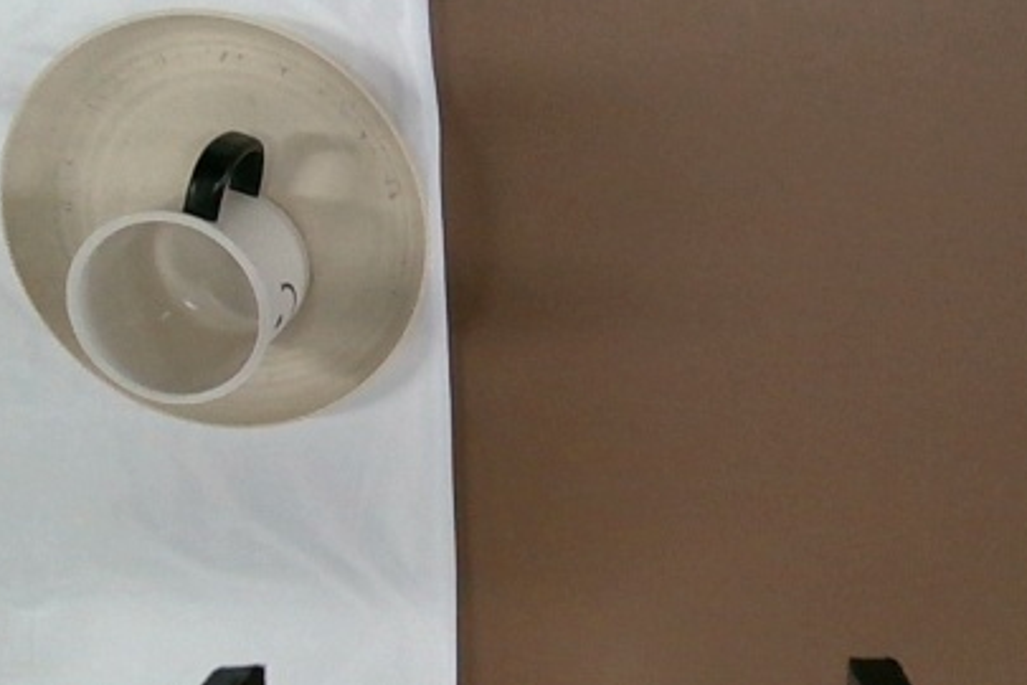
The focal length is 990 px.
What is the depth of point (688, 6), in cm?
51.5
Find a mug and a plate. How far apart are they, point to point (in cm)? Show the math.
Mug: pixel (191, 295), depth ≈ 55.5 cm
Plate: pixel (353, 191), depth ≈ 53.6 cm
Gap across the image ≈ 11.3 cm
Depth gap = 55.5 − 53.6 = 1.9 cm
Straight-line distance = √(gap across the image² + depth gap²) = √(11.3² + 1.9²) = 11.5 cm
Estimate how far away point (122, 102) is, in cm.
51.9
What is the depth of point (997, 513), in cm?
60.9
